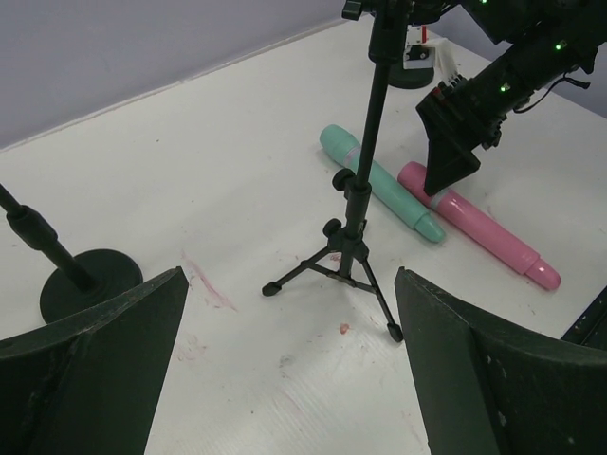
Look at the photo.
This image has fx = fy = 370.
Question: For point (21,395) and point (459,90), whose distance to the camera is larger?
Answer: point (459,90)

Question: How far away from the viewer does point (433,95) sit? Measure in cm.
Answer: 41.2

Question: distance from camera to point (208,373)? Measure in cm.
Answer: 38.1

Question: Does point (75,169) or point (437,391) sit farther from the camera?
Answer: point (75,169)

